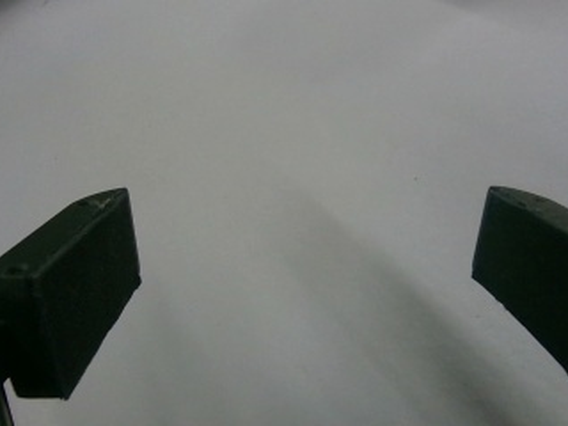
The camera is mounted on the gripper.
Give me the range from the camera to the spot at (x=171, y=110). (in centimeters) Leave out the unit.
22.5

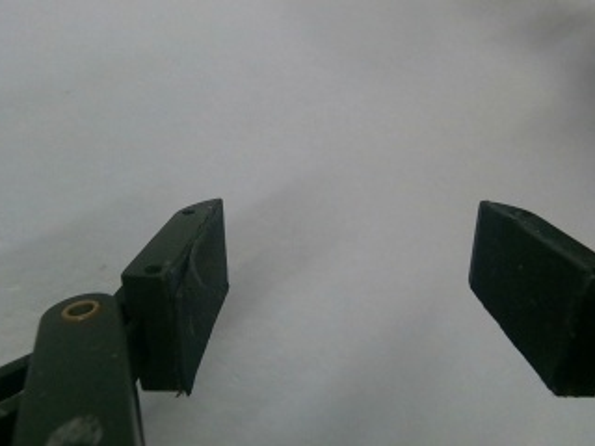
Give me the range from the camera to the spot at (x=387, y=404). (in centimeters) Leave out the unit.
14.1

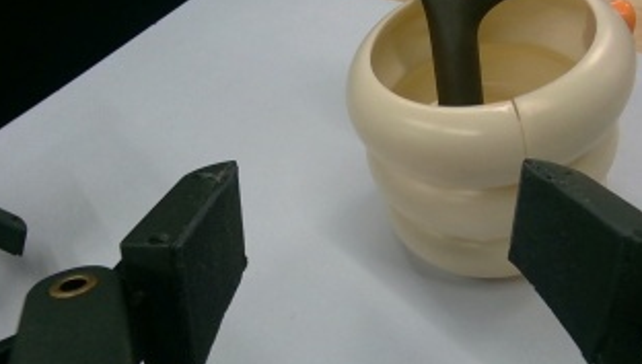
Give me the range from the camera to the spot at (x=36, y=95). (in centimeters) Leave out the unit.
90.8

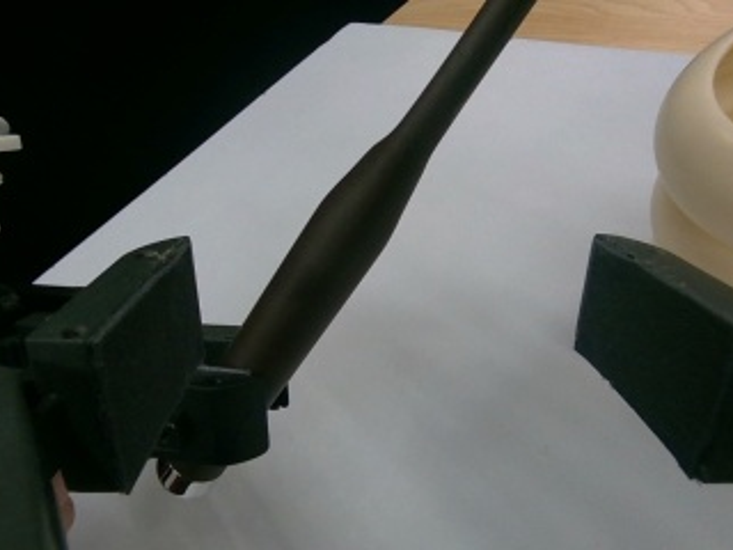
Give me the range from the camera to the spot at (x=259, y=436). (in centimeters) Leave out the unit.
12.6

